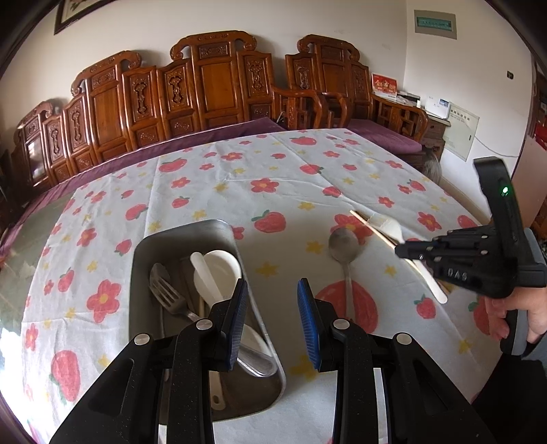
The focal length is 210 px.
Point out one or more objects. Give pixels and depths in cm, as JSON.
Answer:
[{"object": "metal utensil tray", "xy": [144, 273], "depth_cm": 21.3}, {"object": "white spoon", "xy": [219, 270], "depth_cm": 22.6}, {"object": "metal fork", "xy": [177, 305], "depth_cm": 21.3}]

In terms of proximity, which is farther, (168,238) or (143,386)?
(168,238)

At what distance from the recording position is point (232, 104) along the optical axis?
1.070 meters

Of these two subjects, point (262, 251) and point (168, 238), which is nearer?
point (168, 238)

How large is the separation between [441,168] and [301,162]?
5.712 feet

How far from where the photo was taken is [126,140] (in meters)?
0.940

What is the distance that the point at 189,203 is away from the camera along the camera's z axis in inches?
14.37

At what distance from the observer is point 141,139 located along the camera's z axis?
3.200 feet

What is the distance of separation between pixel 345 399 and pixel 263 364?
11.7 cm

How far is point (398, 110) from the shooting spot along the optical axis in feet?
3.536

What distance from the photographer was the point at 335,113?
875mm

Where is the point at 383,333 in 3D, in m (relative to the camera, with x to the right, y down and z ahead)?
(0.123, 0.112, 0.191)

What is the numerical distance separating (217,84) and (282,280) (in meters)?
1.228

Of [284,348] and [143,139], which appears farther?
[143,139]

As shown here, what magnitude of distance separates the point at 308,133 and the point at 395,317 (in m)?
0.626

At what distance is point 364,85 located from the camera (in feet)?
4.004

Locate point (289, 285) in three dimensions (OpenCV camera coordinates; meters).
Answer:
(0.019, 0.062, 0.242)

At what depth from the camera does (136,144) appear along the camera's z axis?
0.978 meters
